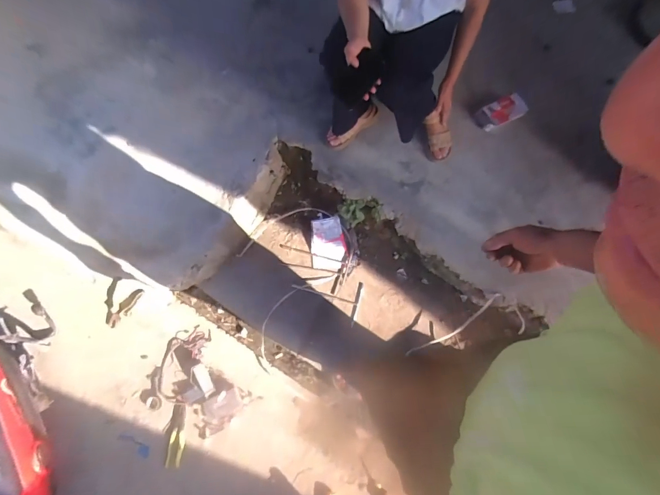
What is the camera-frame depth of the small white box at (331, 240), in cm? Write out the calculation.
Opposite edges: (326, 217), (332, 271)
True size across the view ≈ 23.2 cm
Apparent size = √((332 - 326)² + (271 - 217)²) = 54 px
Focal length ≈ 350 px
Distance = focal length · true size / apparent size = 350 · 23.2 / 54 = 150.4 cm
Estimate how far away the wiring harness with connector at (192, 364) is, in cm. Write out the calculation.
Opposite edges: (185, 329), (185, 403)
True size across the view ≈ 27.4 cm
Apparent size = 403 - 329 = 74 px
Distance = focal length · true size / apparent size = 350 · 27.4 / 74 = 129.6 cm
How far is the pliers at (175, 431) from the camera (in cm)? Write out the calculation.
Opposite edges: (176, 403), (174, 468)
True size across the view ≈ 23.7 cm
Apparent size = √((176 - 174)² + (468 - 403)²) = 65 px
Distance = focal length · true size / apparent size = 350 · 23.7 / 65 = 127.6 cm
